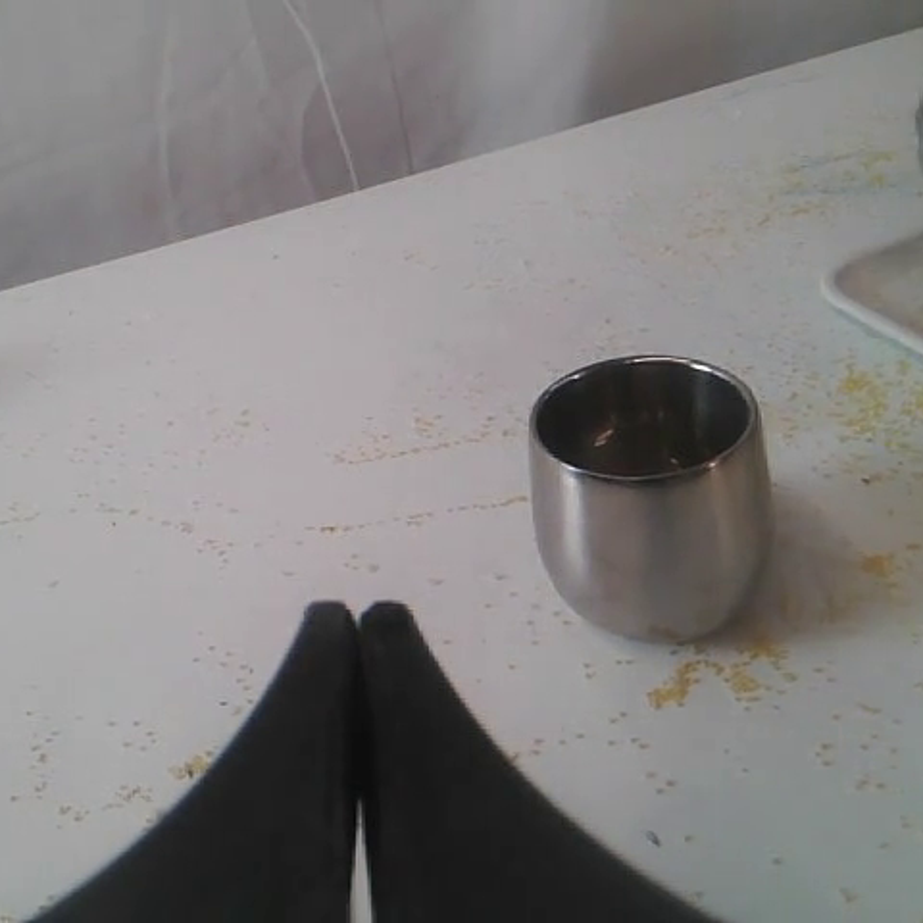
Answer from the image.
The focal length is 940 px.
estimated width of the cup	71mm
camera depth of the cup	272mm
